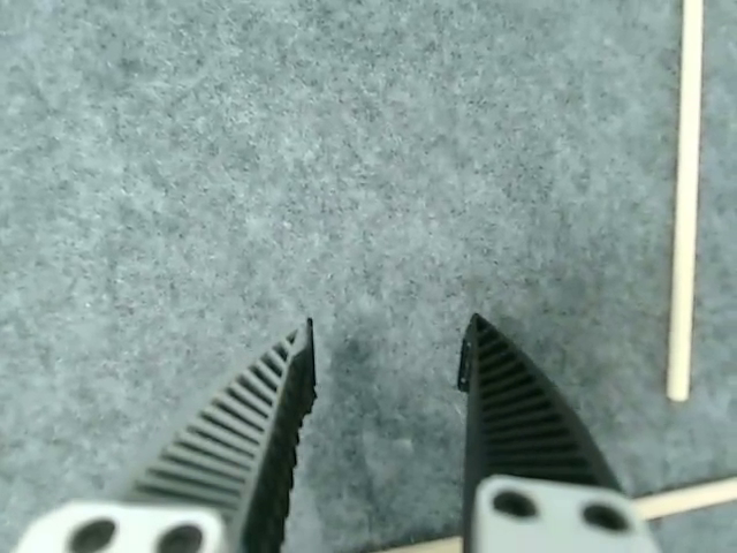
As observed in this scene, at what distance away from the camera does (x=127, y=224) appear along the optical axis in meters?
0.147

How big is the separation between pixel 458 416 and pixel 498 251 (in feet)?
0.167

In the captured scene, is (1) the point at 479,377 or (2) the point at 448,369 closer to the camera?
(1) the point at 479,377

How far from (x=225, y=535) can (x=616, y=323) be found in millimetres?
135

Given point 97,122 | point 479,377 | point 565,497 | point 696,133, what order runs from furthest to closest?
point 696,133 → point 97,122 → point 479,377 → point 565,497

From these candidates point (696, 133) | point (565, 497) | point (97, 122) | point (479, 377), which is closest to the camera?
point (565, 497)

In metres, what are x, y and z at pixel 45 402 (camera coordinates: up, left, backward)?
(-0.033, 0.086, -0.140)

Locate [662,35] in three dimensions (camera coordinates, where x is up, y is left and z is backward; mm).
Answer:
(81, -99, -174)

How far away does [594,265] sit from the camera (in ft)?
0.535

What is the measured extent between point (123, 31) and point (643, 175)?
16.5 centimetres

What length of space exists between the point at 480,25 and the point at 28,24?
0.442 feet

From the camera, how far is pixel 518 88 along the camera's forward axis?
6.50 inches

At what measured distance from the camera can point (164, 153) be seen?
0.492 ft

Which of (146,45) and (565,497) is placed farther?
(146,45)

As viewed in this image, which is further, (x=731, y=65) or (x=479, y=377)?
(x=731, y=65)

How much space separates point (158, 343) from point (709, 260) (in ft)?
0.564

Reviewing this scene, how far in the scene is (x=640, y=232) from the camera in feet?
0.545

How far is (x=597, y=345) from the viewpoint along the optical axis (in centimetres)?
16.1

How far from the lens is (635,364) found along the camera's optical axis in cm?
16.2

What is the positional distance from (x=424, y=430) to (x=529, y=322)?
46mm

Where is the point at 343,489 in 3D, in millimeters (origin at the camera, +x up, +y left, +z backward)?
(-59, 6, -147)

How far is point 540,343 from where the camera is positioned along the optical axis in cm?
15.9

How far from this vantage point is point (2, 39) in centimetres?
14.7
